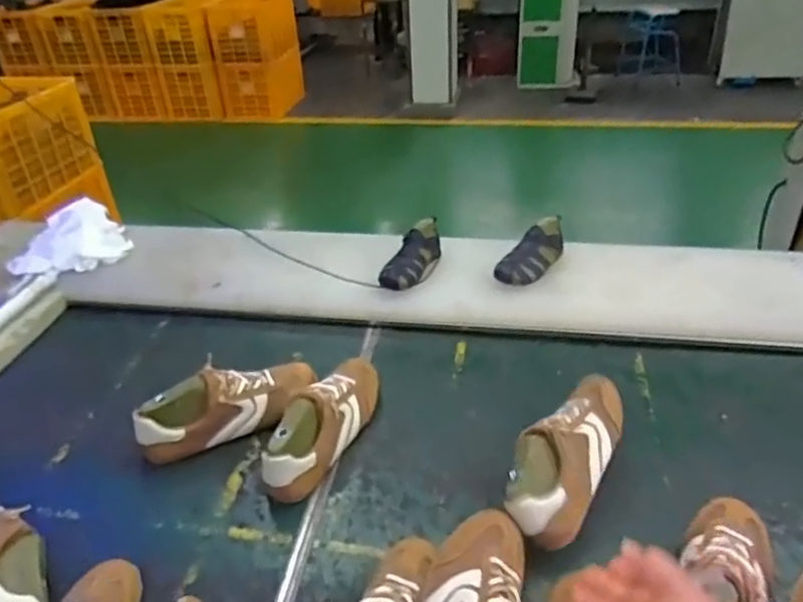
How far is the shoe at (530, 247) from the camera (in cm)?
111.2
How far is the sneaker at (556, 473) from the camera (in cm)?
75.9
